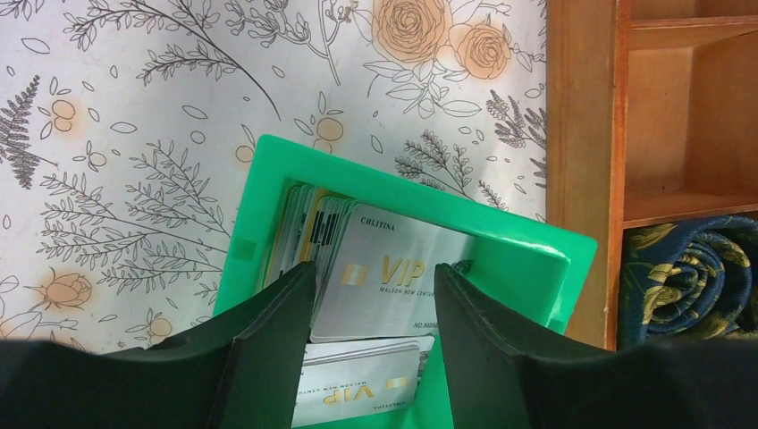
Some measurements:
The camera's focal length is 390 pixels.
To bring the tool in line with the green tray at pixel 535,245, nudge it right.
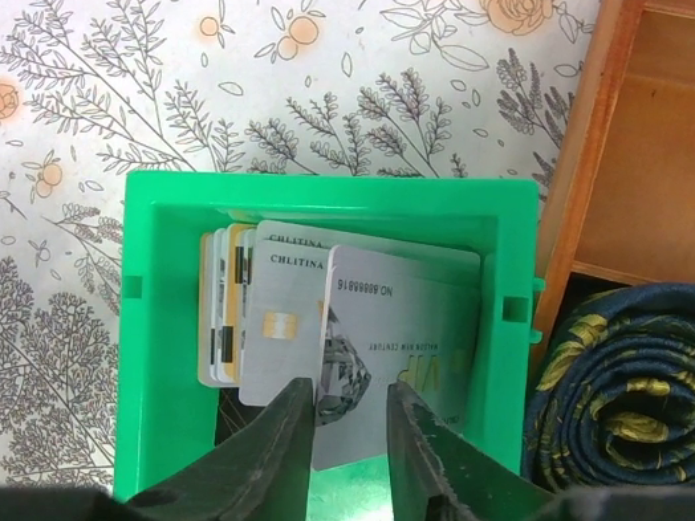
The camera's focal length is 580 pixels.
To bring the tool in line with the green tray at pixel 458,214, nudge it right.
